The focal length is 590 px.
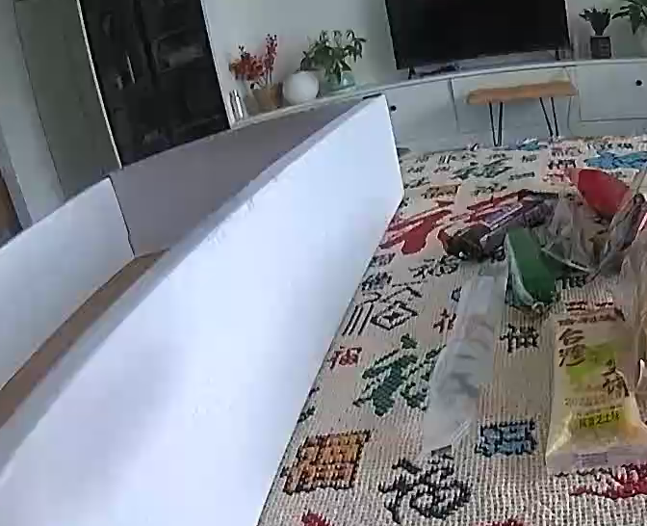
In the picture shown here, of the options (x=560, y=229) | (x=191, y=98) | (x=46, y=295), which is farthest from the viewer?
(x=191, y=98)

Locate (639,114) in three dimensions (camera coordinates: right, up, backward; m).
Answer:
(1.405, 0.783, -2.477)

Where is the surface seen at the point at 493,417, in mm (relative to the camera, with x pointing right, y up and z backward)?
(69, -63, -229)

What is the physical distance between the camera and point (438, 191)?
1.804 ft

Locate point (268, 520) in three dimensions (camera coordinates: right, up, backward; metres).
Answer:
(-0.025, -0.096, -0.214)

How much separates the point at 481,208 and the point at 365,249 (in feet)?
0.38

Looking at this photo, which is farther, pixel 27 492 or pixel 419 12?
pixel 419 12

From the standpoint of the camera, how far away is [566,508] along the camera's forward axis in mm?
173

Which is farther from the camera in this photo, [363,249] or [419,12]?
[419,12]

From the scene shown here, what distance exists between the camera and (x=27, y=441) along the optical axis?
0.399ft

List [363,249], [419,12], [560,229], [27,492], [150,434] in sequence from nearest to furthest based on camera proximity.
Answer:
[27,492]
[150,434]
[560,229]
[363,249]
[419,12]

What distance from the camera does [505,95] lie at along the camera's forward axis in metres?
2.55

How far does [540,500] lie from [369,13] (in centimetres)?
308.6

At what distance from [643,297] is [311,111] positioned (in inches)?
14.97

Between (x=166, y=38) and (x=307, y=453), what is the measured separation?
3.37 m

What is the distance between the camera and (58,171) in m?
4.15

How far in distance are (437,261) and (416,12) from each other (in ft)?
9.15

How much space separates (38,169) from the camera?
160.08 inches

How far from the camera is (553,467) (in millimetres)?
188

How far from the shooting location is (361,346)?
31.7 cm

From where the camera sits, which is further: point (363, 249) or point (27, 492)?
point (363, 249)

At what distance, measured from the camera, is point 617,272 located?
0.32 metres

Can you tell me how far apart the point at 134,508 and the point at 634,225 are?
277 millimetres
